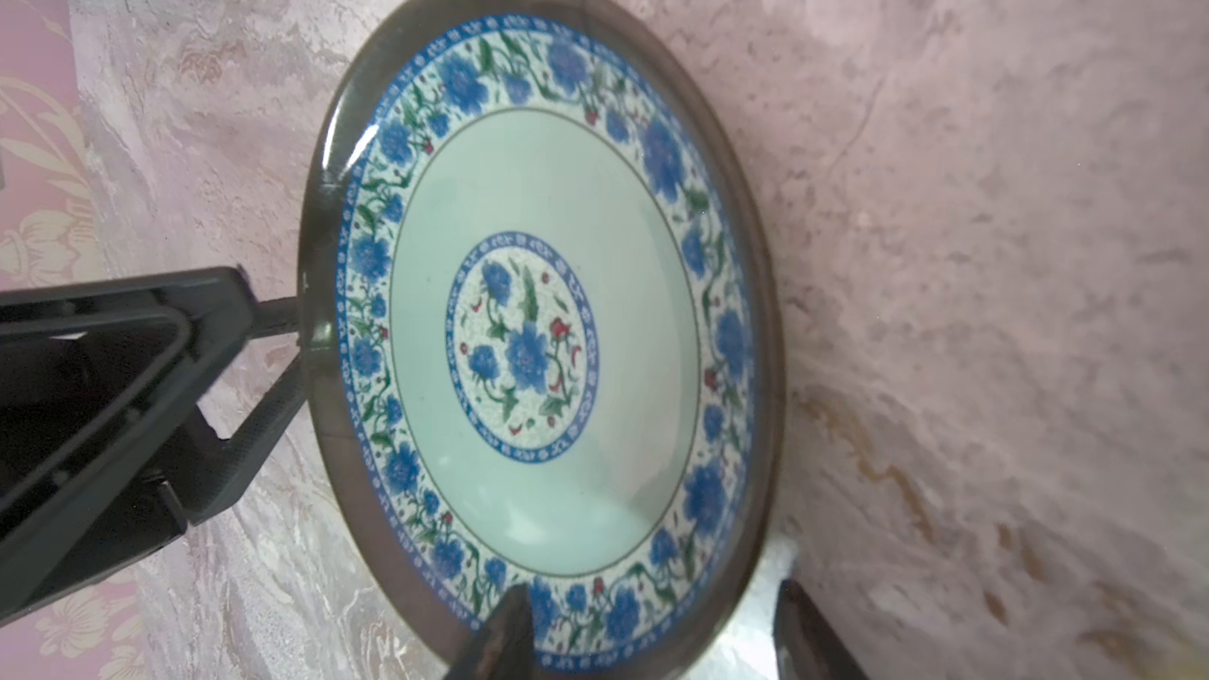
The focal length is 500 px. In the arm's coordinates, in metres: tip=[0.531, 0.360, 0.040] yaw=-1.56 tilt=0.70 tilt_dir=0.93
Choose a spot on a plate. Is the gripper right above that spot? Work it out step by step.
Plate: at (543, 353)
Going straight down, the gripper lands at: (659, 598)
Gap right in the picture ≈ -0.038 m
Gap up in the picture ≈ 0.041 m
Picture right, in the arm's axes = (cos(yaw), sin(yaw)) = (cos(-1.56), sin(-1.56)) = (0.011, -1.000)
Picture up, in the arm's axes = (-sin(yaw), cos(yaw)) = (1.000, 0.011)
Move = gap right × picture right + gap up × picture up = -0.038 × (0.011, -1.000) + 0.041 × (1.000, 0.011) = (0.041, 0.038) m
New position = tip + move = (0.531, 0.360) + (0.041, 0.038) = (0.572, 0.398) m
Length of the move = √(0.041² + 0.038²) = 0.056 m
Lined up (within 0.02 m)? 0.056 ≥ 0.02, so no
